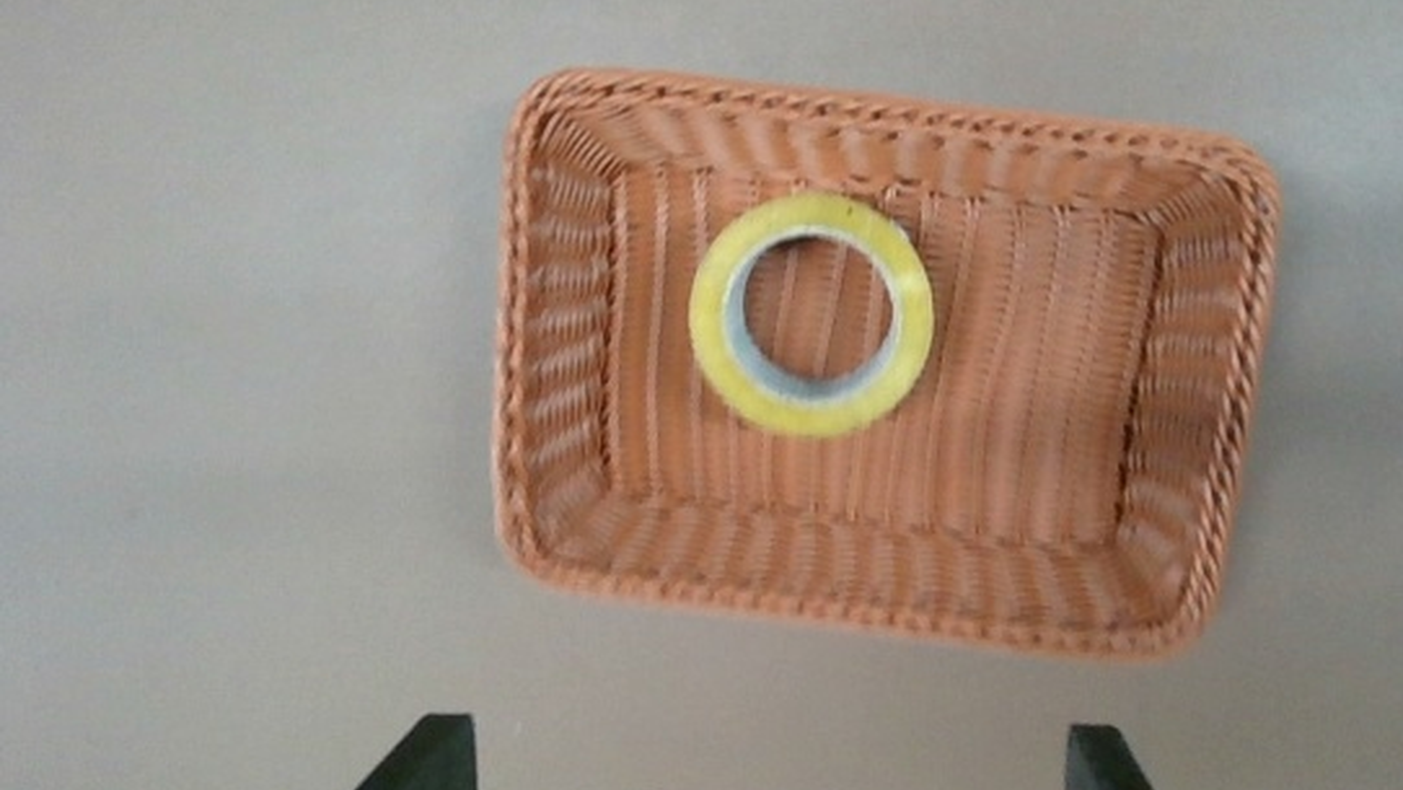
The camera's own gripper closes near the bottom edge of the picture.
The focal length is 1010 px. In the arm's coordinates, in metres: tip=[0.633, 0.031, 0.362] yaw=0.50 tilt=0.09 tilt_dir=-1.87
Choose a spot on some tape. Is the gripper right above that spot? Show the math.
Tape: pixel (808, 418)
Going straight down, the gripper lands at: (856, 433)
Gap right in the picture ≈ -0.023 m
Gap up in the picture ≈ 0.007 m
Picture right, in the arm's axes = (cos(yaw), sin(yaw)) = (cos(0.50), sin(0.50)) = (0.878, 0.479)
Picture up, in the arm's axes = (-sin(yaw), cos(yaw)) = (-0.479, 0.878)
Move = gap right × picture right + gap up × picture up = -0.023 × (0.878, 0.479) + 0.007 × (-0.479, 0.878) = (-0.024, -0.005) m
Target = tip + move = (0.633, 0.031) + (-0.024, -0.005) = (0.609, 0.026) m
Length of the move = √((-0.024)² + (-0.005)²) = 0.025 m
Lined up (within 0.02 m)? 0.025 ≥ 0.02, so no
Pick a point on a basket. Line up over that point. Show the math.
Basket: pixel (858, 104)
Going straight down, the gripper lands at: (856, 433)
Gap right in the picture ≈ 0.003 m
Gap up in the picture ≈ 0.147 m
Picture right, in the arm's axes = (cos(yaw), sin(yaw)) = (cos(0.50), sin(0.50)) = (0.878, 0.479)
Picture up, in the arm's axes = (-sin(yaw), cos(yaw)) = (-0.479, 0.878)
Move = gap right × picture right + gap up × picture up = 0.003 × (0.878, 0.479) + 0.147 × (-0.479, 0.878) = (-0.068, 0.131) m
Target = tip + move = (0.633, 0.031) + (-0.068, 0.131) = (0.565, 0.162) m
Length of the move = √((-0.068)² + 0.131²) = 0.148 m
Lined up already (within 0.02 m)? 0.148 ≥ 0.02, so no
